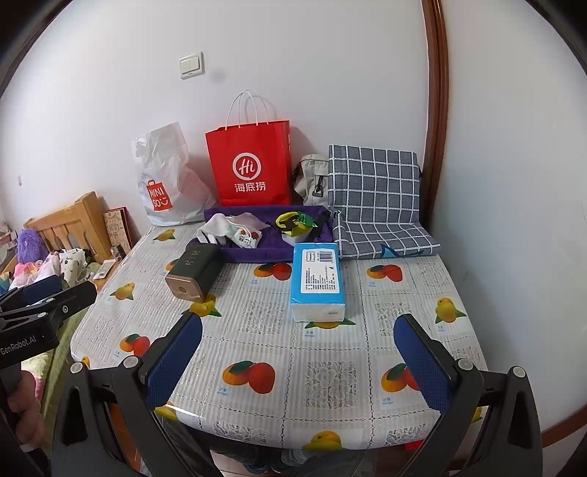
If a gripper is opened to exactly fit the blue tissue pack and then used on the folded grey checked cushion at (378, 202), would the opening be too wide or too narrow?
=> too narrow
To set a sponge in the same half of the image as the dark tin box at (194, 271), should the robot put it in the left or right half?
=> left
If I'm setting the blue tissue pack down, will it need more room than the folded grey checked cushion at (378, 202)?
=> no
